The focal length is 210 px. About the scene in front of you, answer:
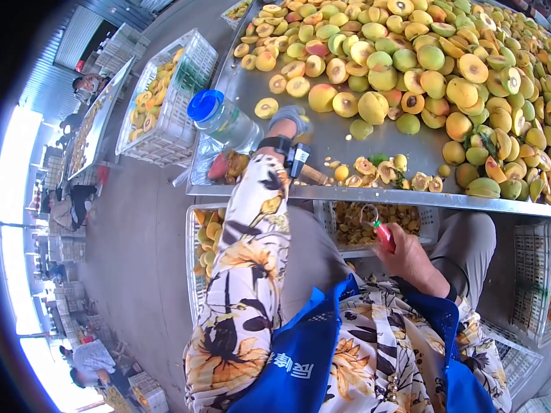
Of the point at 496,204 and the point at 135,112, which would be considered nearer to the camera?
the point at 496,204

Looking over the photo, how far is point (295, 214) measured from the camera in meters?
0.408

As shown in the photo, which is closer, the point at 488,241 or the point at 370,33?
the point at 488,241

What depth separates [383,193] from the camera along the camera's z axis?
35.1 cm

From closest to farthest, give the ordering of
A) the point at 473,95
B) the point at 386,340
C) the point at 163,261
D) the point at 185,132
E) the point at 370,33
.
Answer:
the point at 386,340 < the point at 473,95 < the point at 370,33 < the point at 185,132 < the point at 163,261

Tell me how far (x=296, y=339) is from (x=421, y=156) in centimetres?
42.7

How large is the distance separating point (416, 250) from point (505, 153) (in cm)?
30.3

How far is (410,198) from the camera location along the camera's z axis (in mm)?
328

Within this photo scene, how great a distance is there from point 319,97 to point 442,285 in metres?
0.468

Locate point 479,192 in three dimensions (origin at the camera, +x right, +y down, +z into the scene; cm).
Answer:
(37.6, -3.1, 25.7)

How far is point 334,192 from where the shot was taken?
0.392 m

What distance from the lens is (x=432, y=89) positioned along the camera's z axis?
292mm

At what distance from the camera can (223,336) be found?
169mm

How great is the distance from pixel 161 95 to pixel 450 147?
0.839m

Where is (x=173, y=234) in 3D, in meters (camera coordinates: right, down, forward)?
(-0.656, 0.167, 1.226)

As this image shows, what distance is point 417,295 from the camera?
0.857 ft

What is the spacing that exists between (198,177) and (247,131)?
17.9 centimetres

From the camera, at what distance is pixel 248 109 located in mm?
625

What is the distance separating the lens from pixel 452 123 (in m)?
0.288

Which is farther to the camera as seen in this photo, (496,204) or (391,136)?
(391,136)

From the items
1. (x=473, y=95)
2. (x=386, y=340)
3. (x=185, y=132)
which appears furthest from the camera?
(x=185, y=132)

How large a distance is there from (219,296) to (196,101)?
1.179 feet

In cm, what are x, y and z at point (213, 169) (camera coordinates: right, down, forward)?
(-16.1, -9.3, 52.0)
